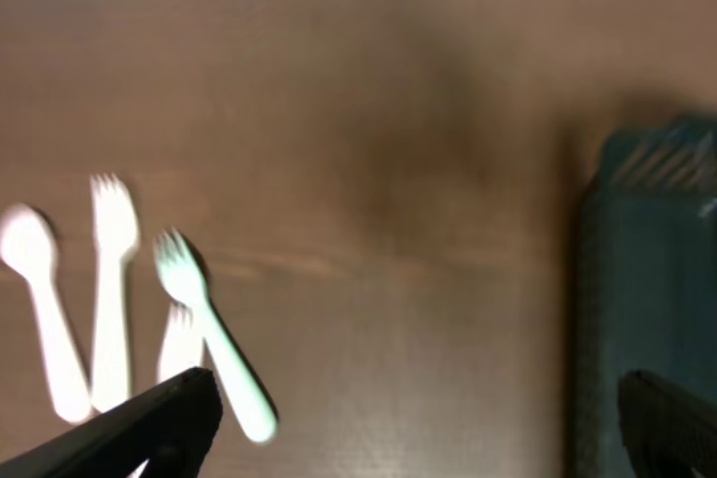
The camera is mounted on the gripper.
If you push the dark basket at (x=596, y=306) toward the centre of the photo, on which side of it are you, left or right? right
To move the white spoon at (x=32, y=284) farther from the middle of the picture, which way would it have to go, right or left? left
